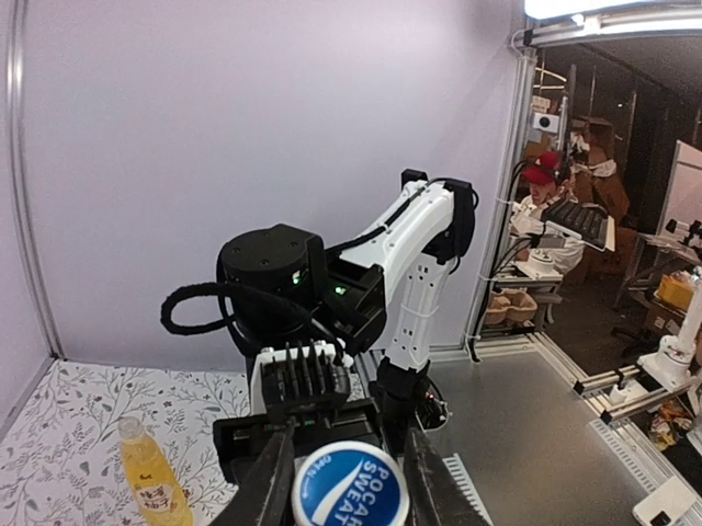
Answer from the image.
Q: How far the fingers are from the cap at (351, 489)? Tell me briefly.
A: approx 1.5 cm
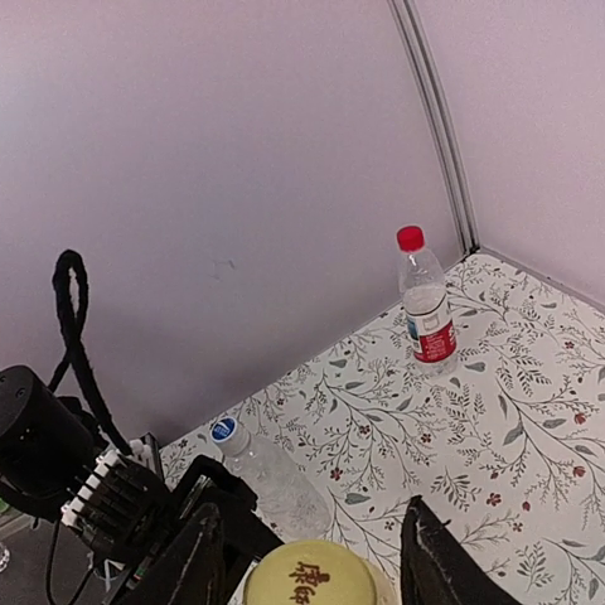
Q: How far the fingers are from the yellow cap at (310, 582)? Tell me briefly.
A: approx 1.8 cm
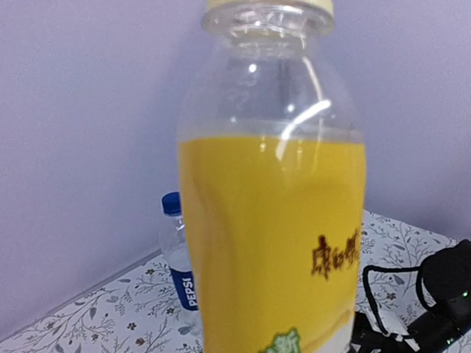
Q: How far the fingers are from the yellow bottle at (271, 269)? Tell me briefly.
A: approx 6.1 cm
